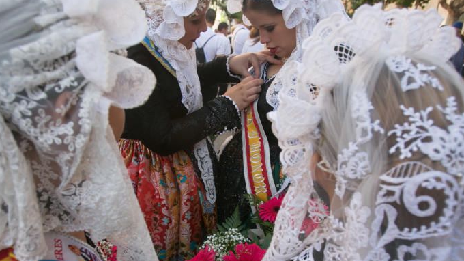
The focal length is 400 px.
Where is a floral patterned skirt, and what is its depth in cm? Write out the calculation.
Location: (168, 201)
Opposite edges: (136, 140), (190, 256)
Span in the image = √((190 − 136)² + (256 − 140)²) = 128 px
Real span ≈ 45.9 cm
Depth = focal length × real span ÷ span in the image = 400 × 45.9 ÷ 128 = 143.4 cm
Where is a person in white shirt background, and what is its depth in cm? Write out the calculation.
Location: (213, 39)
Opposite edges: (207, 9), (215, 57)
Span in the image = √((215 − 207)² + (57 − 9)²) = 49 px
Real span ≈ 41.8 cm
Depth = focal length × real span ÷ span in the image = 400 × 41.8 ÷ 49 = 341.2 cm
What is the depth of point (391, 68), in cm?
72.7
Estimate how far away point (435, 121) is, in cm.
69.1
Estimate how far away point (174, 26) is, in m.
1.359
